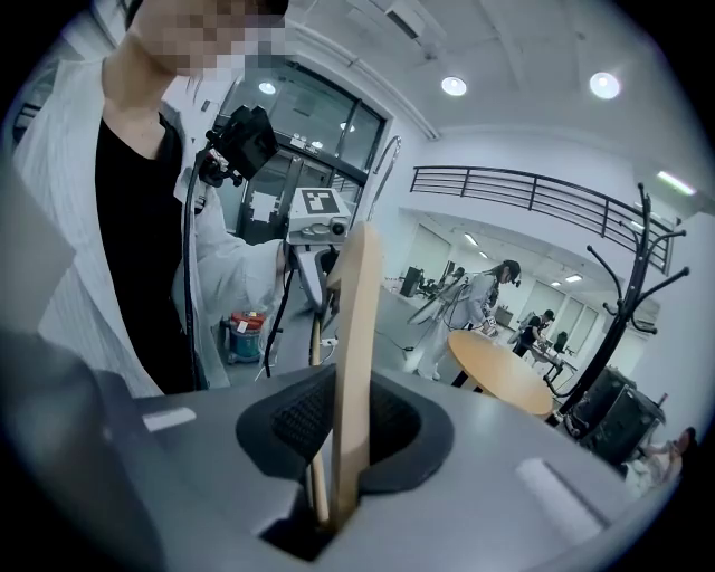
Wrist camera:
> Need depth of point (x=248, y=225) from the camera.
about 11.3 ft
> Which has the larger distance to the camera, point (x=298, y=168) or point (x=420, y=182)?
point (x=420, y=182)
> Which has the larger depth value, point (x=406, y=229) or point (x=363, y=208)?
point (x=406, y=229)
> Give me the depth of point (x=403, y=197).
about 16.5 ft
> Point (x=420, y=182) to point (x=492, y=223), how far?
about 8.6 ft
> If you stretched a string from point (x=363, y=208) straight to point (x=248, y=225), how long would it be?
about 9.9 ft
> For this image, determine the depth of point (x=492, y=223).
about 10.1 ft
